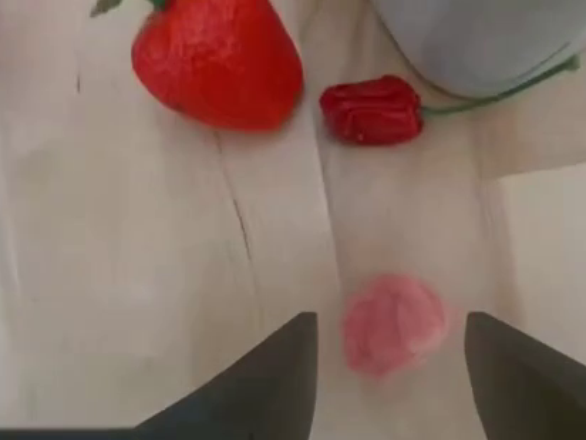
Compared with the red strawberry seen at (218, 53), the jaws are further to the right in the image.
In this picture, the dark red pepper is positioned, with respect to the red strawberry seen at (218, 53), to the right.
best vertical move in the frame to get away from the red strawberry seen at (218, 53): down
